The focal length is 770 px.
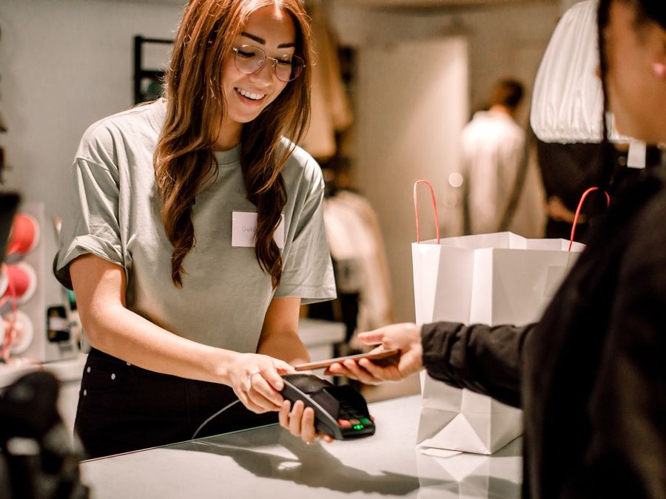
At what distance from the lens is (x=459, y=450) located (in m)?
1.23

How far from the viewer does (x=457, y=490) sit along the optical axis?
1.05 meters

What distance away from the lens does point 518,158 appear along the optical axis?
442cm

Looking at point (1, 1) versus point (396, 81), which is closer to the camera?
point (1, 1)

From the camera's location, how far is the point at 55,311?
2.84m

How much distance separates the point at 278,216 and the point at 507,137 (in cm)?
320

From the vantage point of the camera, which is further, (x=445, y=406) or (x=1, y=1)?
(x=1, y=1)

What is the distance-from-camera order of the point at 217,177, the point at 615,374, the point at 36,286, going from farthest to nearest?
1. the point at 36,286
2. the point at 217,177
3. the point at 615,374

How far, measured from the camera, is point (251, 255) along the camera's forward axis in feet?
4.72

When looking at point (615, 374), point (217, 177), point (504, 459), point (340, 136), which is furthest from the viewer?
point (340, 136)

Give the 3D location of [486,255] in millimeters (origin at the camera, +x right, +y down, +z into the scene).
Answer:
(233, 9, 1188)

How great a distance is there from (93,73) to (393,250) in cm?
247

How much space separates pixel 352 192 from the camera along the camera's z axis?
421cm

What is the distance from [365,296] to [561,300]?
3.23 m

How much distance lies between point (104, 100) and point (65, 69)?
0.63ft

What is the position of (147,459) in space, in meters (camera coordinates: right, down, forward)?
(-0.27, 0.31, 1.11)

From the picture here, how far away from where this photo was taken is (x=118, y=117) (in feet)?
4.57

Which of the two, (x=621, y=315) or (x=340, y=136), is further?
(x=340, y=136)

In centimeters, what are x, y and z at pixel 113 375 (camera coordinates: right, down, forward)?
(-41, 23, 140)

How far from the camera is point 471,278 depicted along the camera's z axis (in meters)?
1.22

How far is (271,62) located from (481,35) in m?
4.13

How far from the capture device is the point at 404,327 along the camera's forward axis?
113 centimetres

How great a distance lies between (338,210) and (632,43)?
3168 millimetres
